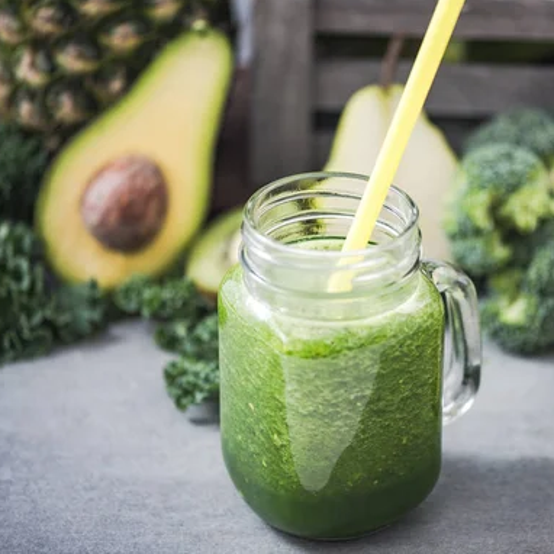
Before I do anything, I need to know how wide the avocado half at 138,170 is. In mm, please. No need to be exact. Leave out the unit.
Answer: 68
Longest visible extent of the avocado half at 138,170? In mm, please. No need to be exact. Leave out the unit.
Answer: 133
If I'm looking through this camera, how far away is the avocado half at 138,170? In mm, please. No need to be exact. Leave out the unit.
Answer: 910
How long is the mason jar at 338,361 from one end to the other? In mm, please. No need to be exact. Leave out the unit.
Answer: 137
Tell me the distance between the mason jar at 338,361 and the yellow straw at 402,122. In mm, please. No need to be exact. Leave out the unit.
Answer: 91
